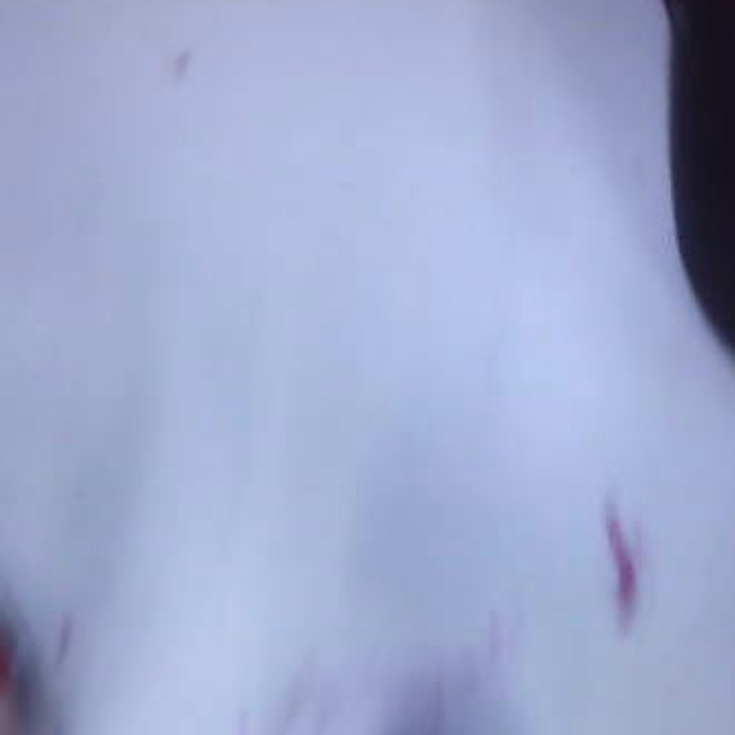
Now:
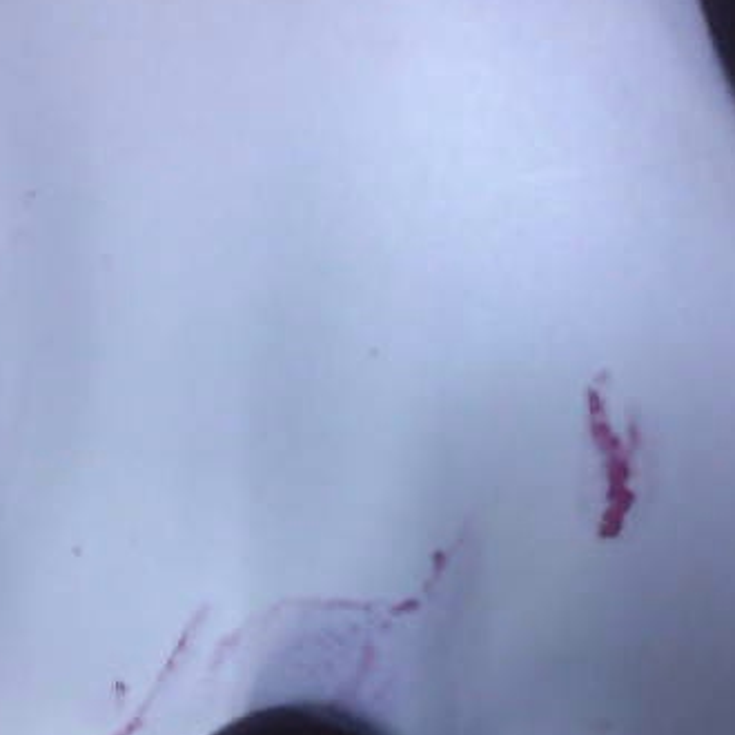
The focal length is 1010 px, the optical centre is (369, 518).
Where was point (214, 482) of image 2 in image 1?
[329, 571]
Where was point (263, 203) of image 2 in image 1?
[378, 374]
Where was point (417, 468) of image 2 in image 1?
[483, 564]
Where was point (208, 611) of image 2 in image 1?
[317, 670]
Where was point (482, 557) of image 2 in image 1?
[529, 631]
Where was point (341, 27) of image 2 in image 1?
[440, 261]
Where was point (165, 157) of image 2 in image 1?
[309, 340]
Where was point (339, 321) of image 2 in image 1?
[429, 457]
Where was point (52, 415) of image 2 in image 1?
[207, 520]
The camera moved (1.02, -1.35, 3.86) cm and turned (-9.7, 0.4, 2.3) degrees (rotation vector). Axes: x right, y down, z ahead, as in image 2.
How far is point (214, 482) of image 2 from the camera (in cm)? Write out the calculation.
Match in image 1: (329, 571)
Lens distortion: small
Corrected for the turn = (329, 571) rotated by (9.7, -0.4, -2.3) degrees = (320, 401)
Parallax in x = 320 - 214 = 106 px
Pixels from centre = 320 - 369 = -49 px
Depth = (focal length * move right - pixels from centre * move ahead) / parallax = (1010 * 1.02 - (-49) * 3.86) / 106 = (1030.2 - (-189.14)) / 106 = 1219.34 / 106 = 11.5 cm
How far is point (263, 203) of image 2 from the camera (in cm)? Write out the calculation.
Match in image 1: (378, 374)
Lens distortion: small
Corrected for the turn = (378, 374) rotated by (9.7, -0.4, -2.3) degrees = (362, 193)
Parallax in x = 362 - 263 = 99 px
Pixels from centre = 362 - 369 = -7 px
Depth = (focal length * move right - pixels from centre * move ahead) / parallax = (1010 * 1.02 - (-7) * 3.86) / 99 = (1030.2 - (-27.02)) / 99 = 1057.22 / 99 = 10.7 cm
